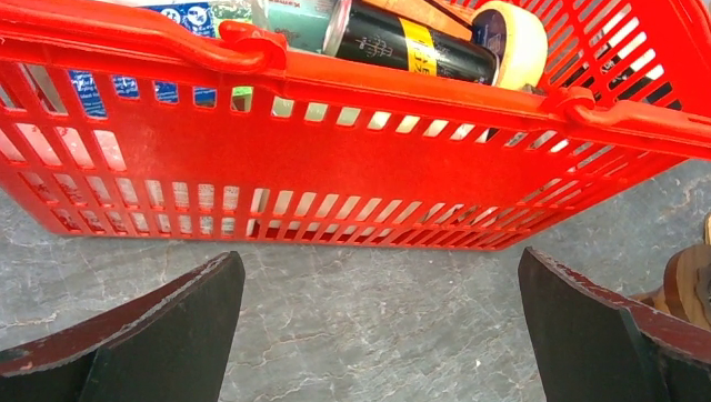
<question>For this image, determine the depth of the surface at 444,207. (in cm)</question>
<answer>33.7 centimetres</answer>
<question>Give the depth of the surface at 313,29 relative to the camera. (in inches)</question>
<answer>17.3 inches</answer>
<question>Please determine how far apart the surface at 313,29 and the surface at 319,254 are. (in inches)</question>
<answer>8.0 inches</answer>
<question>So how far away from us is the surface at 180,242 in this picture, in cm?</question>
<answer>37.7 centimetres</answer>
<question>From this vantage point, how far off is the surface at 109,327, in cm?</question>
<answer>9.1 centimetres</answer>
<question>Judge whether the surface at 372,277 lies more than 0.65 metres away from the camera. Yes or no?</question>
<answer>No</answer>
